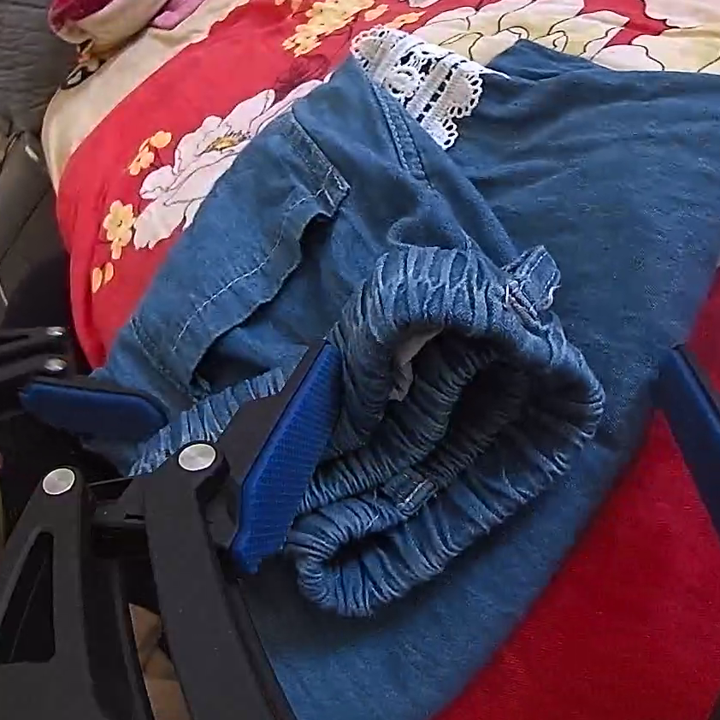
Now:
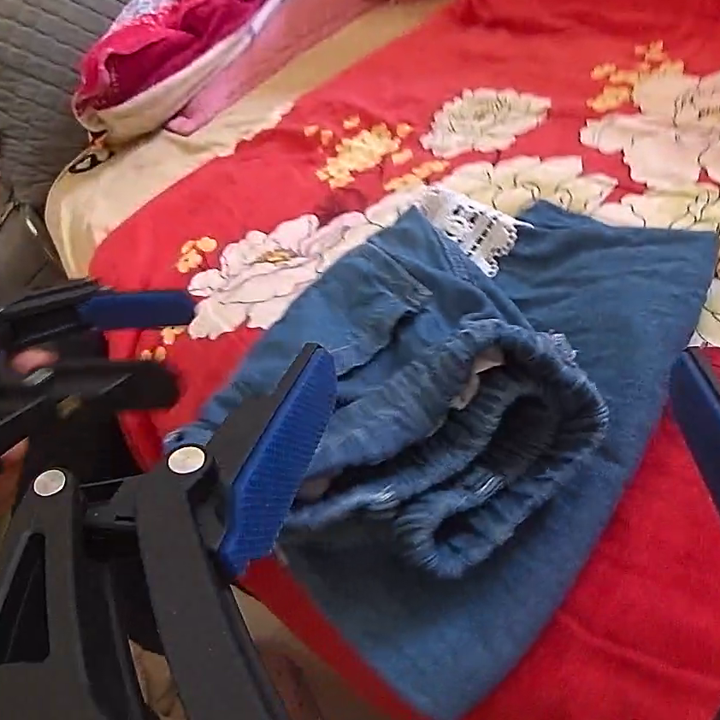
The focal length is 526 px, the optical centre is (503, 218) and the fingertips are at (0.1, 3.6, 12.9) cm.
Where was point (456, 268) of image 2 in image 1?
[398, 139]
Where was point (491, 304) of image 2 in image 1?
[438, 196]
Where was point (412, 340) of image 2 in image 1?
[327, 269]
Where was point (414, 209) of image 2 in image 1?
[351, 60]
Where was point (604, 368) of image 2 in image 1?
[599, 291]
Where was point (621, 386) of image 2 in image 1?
[621, 322]
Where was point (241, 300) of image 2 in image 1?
[182, 199]
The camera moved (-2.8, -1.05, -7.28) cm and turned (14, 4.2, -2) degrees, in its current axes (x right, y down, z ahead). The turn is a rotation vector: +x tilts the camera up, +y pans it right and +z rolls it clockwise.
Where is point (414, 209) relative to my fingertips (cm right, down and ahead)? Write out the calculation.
Match in image 1: (351, 60)
Lens distortion: small
With the camera's turn undone = (351, 60) rotated by (-14, -4.2, 2) degrees = (319, 185)
Disparity in x = 319 - 414 = -95 px
Pixels from centre = 319 - 503 = -184 px
Depth = (focal length * move right - pixels from centre * move ahead) / disparity = (526 * (-2.8) - (-184) * (-7.28)) / (-95) = (-1472.8 - 1339.52) / (-95) = -2812.32 / (-95) = 29.6 cm
Right of the camera = (x - centre x) * depth / focal length = (414 - 503) * 29.6 / 526 = -5.0 cm
Down from the camera = (y - centre y) * depth / focal length = (209 - 218) * 29.6 / 526 = -0.5 cm
From the fingertips = (right, down, depth) - fingertips = (-5.0, -0.5, 29.6) - (0.1, 3.6, 12.9) = (-5.1, -4.1, 16.7) cm
Would the fingertips close on that exact spot? no
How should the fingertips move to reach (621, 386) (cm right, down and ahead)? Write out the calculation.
Match in image 1: (621, 322)
Lens distortion: too large to triangulate
Depth by eye ≈ 19.1 cm
Right of the camera ≈ 4.5 cm
Down from the camera ≈ 6.5 cm
From the fingertips = (right, down, depth) - fingertips = (4.5, 6.5, 19.1) - (0.1, 3.6, 12.9) = (4.4, 2.9, 6.2) cm
Would the fingertips close on that exact spot? no
